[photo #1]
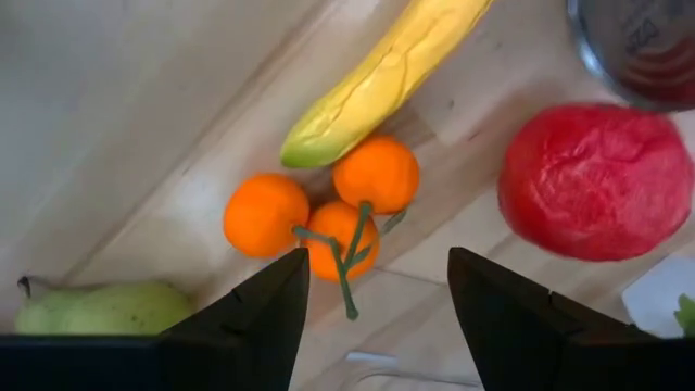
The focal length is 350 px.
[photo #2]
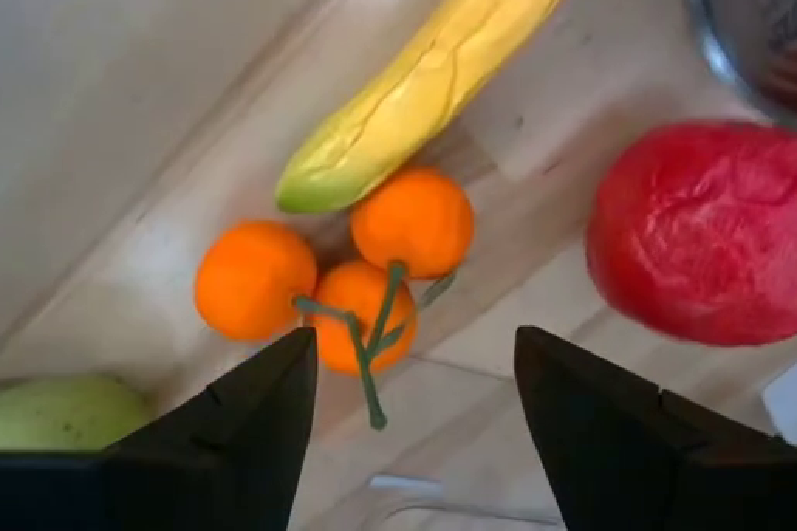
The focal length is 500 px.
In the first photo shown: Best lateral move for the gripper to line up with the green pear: left.
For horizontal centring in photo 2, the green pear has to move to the right.
